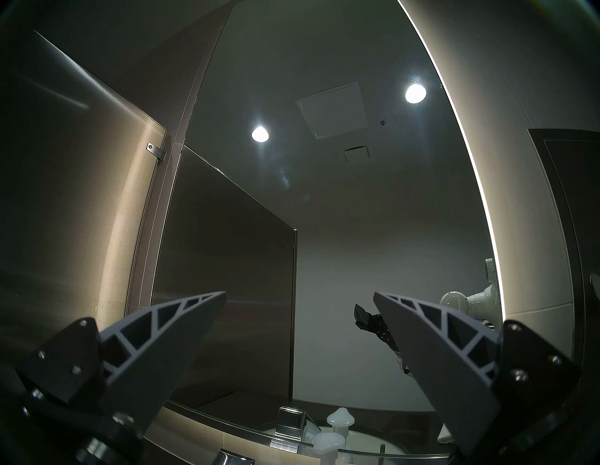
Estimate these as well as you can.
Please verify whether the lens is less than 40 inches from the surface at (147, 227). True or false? True.
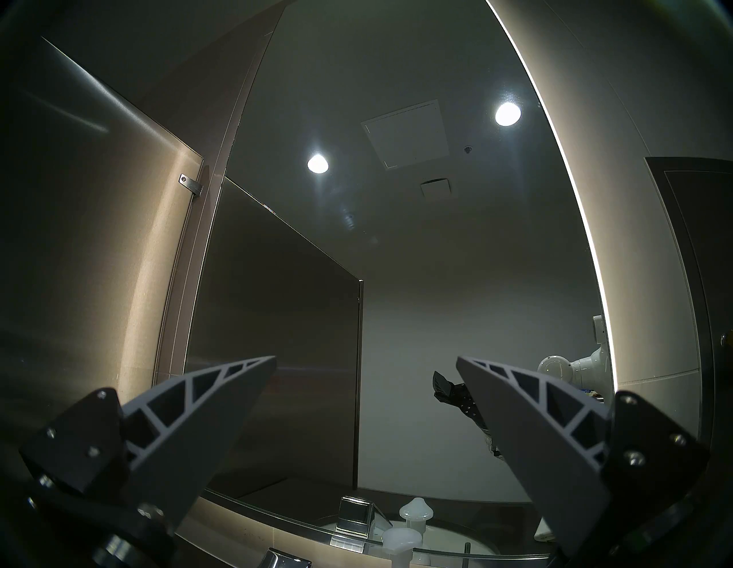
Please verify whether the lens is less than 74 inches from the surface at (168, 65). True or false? True.
